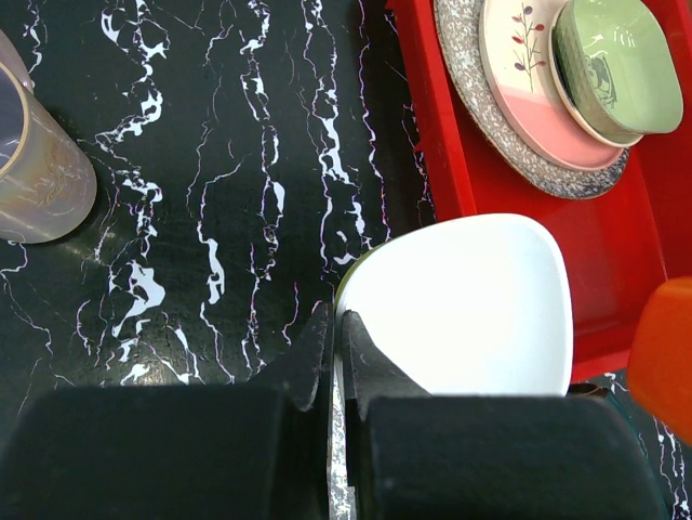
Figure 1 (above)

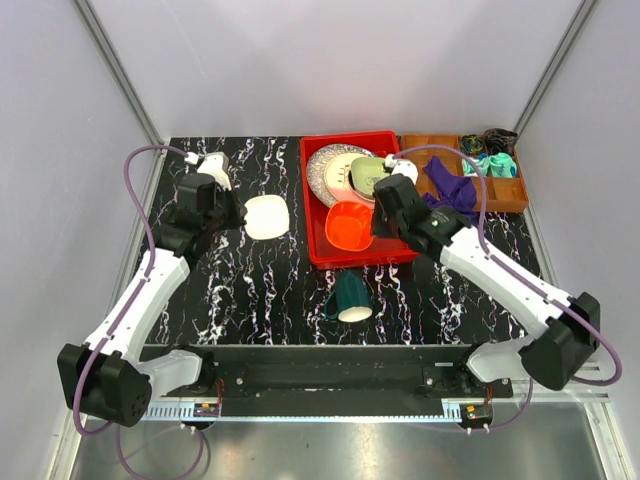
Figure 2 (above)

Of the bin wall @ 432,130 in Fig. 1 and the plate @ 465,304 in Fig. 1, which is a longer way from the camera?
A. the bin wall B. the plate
A.
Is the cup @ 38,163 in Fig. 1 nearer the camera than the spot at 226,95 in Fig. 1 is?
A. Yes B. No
A.
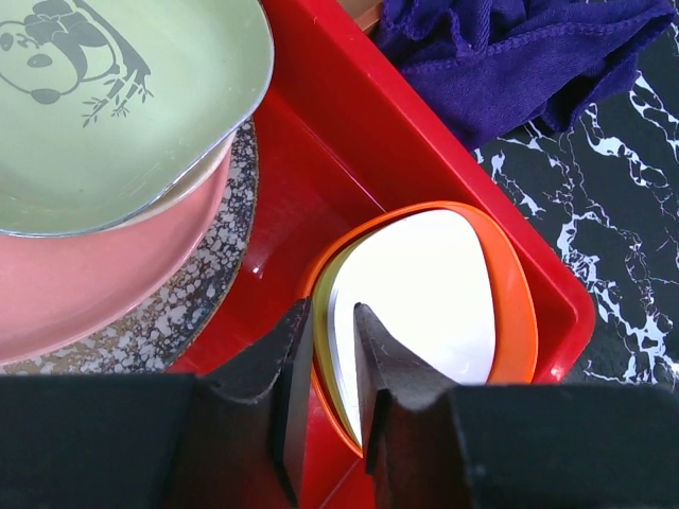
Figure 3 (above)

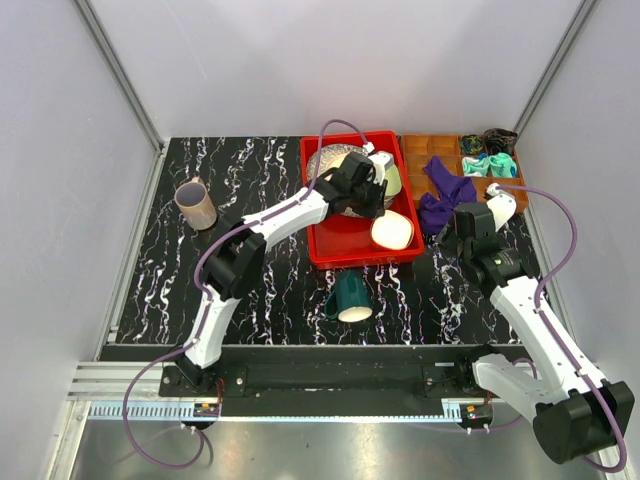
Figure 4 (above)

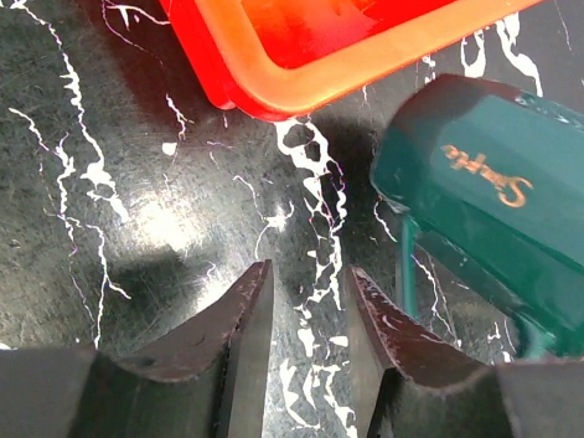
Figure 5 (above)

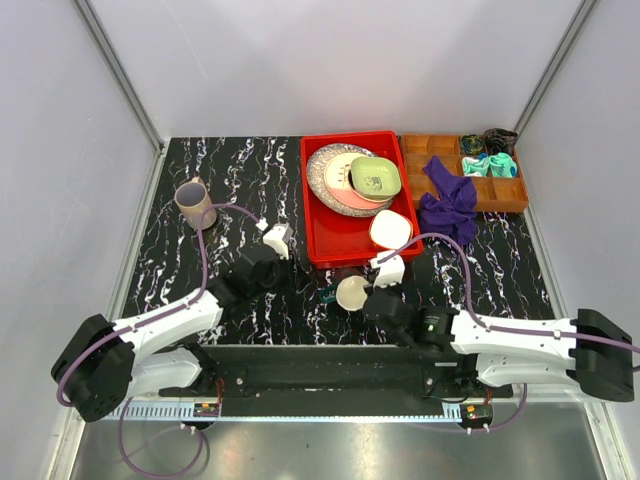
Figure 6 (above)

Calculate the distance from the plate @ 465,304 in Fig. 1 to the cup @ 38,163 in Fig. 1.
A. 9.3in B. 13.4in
A.
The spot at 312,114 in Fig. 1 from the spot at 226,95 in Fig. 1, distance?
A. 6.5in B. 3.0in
B.
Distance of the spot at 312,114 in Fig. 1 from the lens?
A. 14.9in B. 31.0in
A.
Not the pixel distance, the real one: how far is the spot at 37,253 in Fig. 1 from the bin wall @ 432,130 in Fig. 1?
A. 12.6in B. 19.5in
A.
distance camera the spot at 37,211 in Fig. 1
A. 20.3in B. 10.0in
B.
